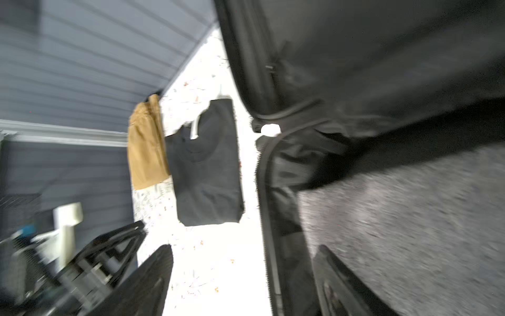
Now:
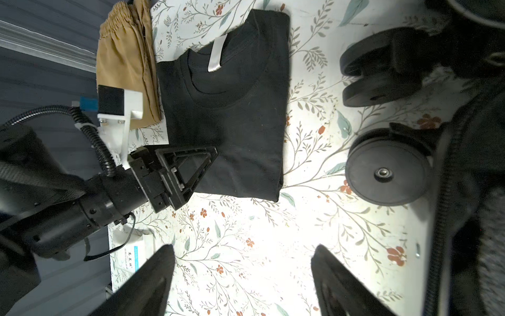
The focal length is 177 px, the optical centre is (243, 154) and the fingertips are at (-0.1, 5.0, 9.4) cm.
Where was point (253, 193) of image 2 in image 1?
[225, 219]
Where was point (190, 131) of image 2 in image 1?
[185, 179]
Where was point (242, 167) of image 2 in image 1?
[217, 201]
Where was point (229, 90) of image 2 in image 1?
[205, 149]
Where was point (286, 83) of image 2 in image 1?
[235, 140]
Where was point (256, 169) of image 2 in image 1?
[225, 201]
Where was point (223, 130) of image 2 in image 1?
[204, 176]
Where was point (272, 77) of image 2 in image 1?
[227, 138]
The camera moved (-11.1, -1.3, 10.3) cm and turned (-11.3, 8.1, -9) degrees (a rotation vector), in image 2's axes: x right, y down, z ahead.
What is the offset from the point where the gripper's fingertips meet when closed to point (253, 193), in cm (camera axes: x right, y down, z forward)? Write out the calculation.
Same point in image 1: (225, 219)
Lens distortion: small
Corrected for the turn = (225, 219) rotated by (11.3, -8.1, 9) degrees = (194, 178)
Shift in x = 194 - 253 = -59 px
Pixels from centre = 194 - 243 = -49 px
Depth = (focal length * move right - pixels from centre * move ahead) / shift = (177 * (-11.1) - (-49) * 10.3) / (-59) = (-1964.7 - (-504.7)) / (-59) = -1460 / (-59) = 24.7 cm
Right of the camera ≈ 1.4 cm
Down from the camera ≈ 5.2 cm
From the fingertips = (right, down, depth) - fingertips = (1.4, 5.2, 24.7) - (-0.1, 5.0, 9.4) = (1.5, 0.2, 15.3) cm
Between the fingers? no
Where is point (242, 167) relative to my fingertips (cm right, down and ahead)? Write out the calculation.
Same point in image 1: (217, 201)
Lens distortion: small
Corrected for the turn = (217, 201) rotated by (11.3, -8.1, 9) degrees = (188, 159)
Shift in x = 188 - 242 = -54 px
Pixels from centre = 188 - 243 = -55 px
Depth = (focal length * move right - pixels from centre * move ahead) / shift = (177 * (-11.1) - (-55) * 10.3) / (-54) = (-1964.7 - (-566.5)) / (-54) = -1398.2 / (-54) = 25.9 cm
Right of the camera = (x - centre x) * depth / focal length = (242 - 243) * 25.9 / 177 = -0.1 cm
Down from the camera = (y - centre y) * depth / focal length = (167 - 154) * 25.9 / 177 = 1.9 cm
From the fingertips = (right, down, depth) - fingertips = (-0.1, 1.9, 25.9) - (-0.1, 5.0, 9.4) = (0.0, -3.1, 16.5) cm
Between the fingers? no
